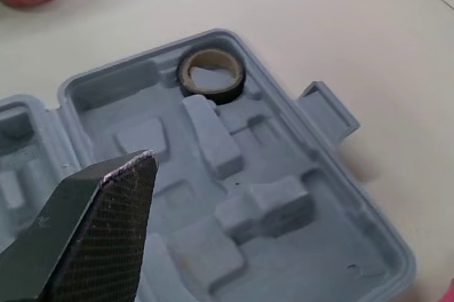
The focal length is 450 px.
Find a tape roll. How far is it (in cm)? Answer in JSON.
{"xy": [210, 57], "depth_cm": 30.0}
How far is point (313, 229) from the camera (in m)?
0.232
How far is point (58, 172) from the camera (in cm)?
22.9
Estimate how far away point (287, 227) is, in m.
0.232
